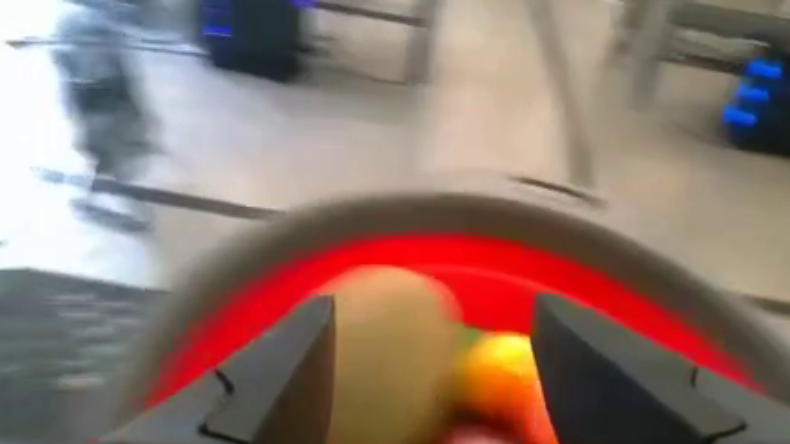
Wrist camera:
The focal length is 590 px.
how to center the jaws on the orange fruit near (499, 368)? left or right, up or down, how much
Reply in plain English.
The end effector points straight at the orange fruit near (499, 368) after shifting 2.2 cm right and 4.7 cm down.
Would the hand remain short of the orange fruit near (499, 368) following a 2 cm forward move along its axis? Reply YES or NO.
YES
